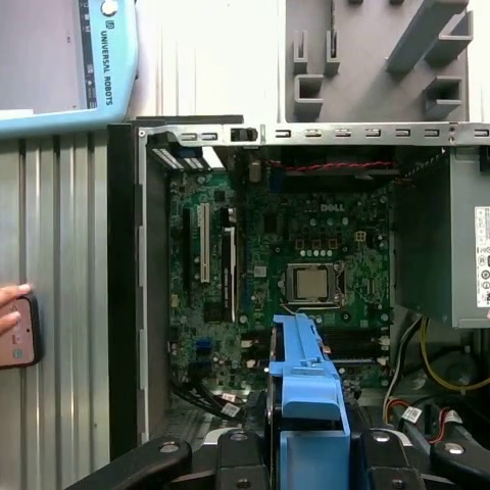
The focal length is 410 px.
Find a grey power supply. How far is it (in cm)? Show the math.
Location: (461, 246)
Opposite edges: (477, 149), (477, 328)
Span in pixels = 328 - 149 = 179 px
Real span ≈ 13.7 cm
Distance from the camera = focal length * real span / span in pixels = 410 * 13.7 / 179 = 31.4 cm
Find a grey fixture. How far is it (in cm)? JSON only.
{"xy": [380, 52], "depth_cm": 46.1}
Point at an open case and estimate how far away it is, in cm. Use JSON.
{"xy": [126, 307], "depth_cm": 29.2}
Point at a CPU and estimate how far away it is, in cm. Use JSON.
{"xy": [310, 283], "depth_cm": 44.3}
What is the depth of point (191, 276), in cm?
44.2
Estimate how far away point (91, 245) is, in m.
0.463
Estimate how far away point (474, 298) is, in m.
0.308
